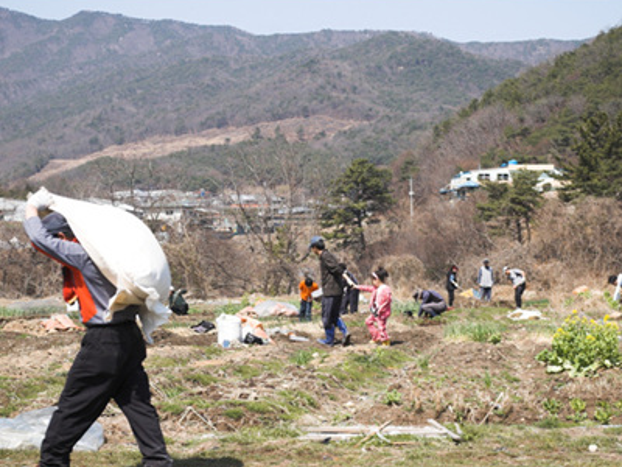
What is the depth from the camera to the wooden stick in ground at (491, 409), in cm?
960.2
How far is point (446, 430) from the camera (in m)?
8.320
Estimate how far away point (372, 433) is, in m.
8.016
